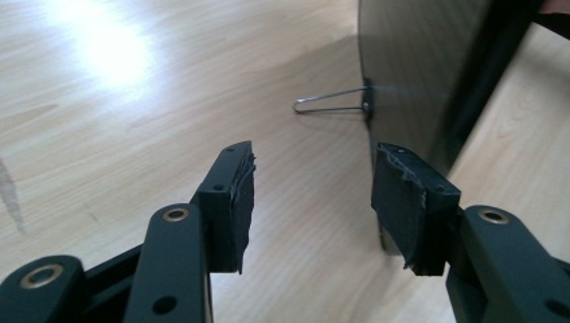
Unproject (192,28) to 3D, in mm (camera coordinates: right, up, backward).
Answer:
(-103, 149, -326)

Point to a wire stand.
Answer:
[328, 104]

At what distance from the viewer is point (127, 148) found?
226mm

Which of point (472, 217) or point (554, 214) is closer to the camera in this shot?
point (472, 217)

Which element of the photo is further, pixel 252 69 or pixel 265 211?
pixel 252 69

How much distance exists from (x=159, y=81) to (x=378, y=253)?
0.791 feet

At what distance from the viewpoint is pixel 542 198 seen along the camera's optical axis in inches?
10.77

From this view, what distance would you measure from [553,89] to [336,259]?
40.4cm

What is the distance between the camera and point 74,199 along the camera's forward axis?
0.646 feet

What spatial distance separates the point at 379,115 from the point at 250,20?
21.4 centimetres

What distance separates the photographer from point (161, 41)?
0.30m

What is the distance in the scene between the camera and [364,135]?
0.914 ft

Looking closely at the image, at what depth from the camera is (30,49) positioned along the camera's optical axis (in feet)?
0.88

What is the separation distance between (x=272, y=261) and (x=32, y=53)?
0.28m

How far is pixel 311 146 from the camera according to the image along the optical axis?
0.852ft

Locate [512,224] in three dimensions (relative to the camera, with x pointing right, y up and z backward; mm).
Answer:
(52, -14, -67)

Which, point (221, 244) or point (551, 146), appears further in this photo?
point (551, 146)

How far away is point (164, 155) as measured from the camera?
0.748ft
